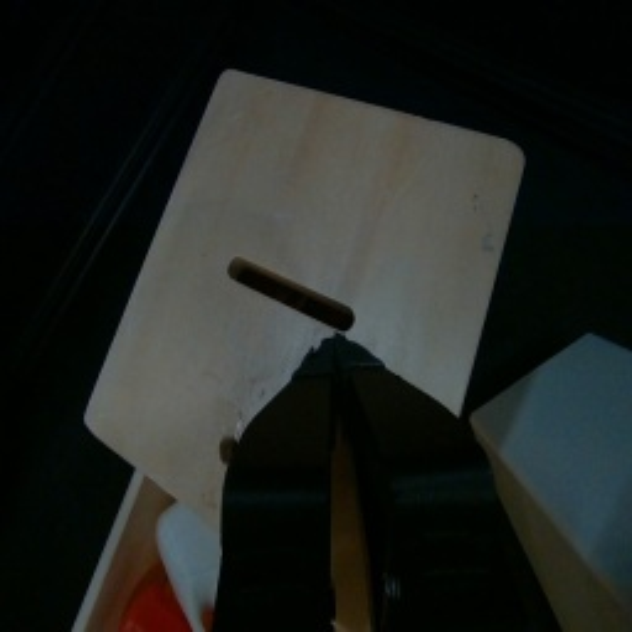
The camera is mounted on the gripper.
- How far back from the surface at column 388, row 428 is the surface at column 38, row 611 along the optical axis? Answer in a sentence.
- The depth of the surface at column 38, row 611 exceeds that of the surface at column 388, row 428 by 0.175 m.
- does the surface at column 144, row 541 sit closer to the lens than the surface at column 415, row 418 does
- No
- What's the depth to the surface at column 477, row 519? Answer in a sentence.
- In this image, the depth of the surface at column 477, row 519 is roughly 0.071 m.
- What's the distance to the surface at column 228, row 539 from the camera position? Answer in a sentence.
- The camera is separated from the surface at column 228, row 539 by 0.070 m.
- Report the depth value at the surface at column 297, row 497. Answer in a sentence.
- In camera coordinates, the surface at column 297, row 497 has a depth of 0.071 m.
